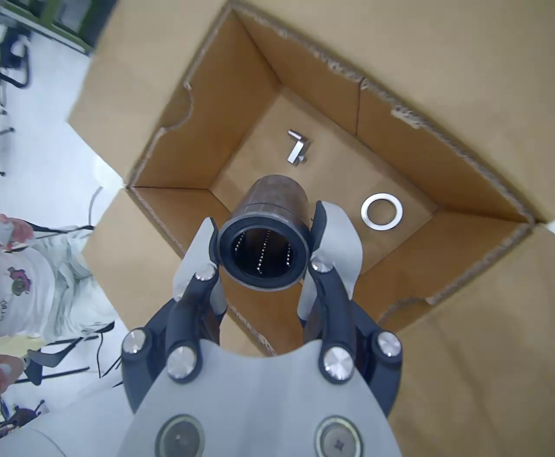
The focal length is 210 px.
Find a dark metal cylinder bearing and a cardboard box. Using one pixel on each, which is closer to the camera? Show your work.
Dark metal cylinder bearing: pixel (262, 248), depth ≈ 12.1 cm
Cardboard box: pixel (189, 113), depth ≈ 23.8 cm
Comparison: 12.1 < 23.8
Closer to the camera: dark metal cylinder bearing
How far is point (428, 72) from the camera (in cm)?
12.3
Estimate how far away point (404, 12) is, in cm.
12.0
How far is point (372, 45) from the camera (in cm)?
13.5
